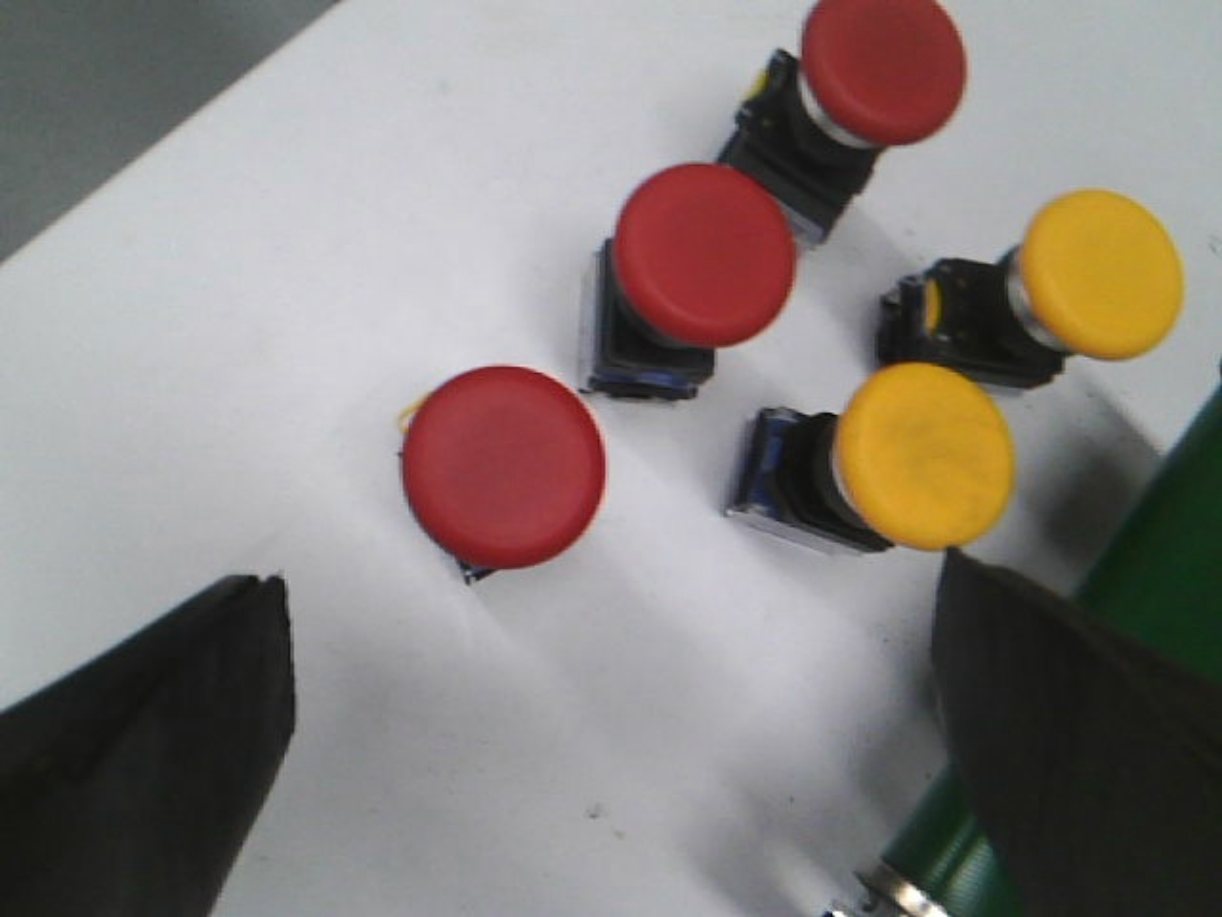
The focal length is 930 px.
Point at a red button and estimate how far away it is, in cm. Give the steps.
Pixel: (503, 447)
Opposite edges: (401, 468), (604, 468)
Size in pixels = 604 - 401 = 203 px
Actual size ≈ 3.7 cm
Distance from the camera = focal length × actual size / size in pixels = 930 × 3.7 / 203 = 17.0 cm
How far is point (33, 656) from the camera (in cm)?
21.8
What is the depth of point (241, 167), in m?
0.248
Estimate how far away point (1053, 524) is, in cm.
27.8
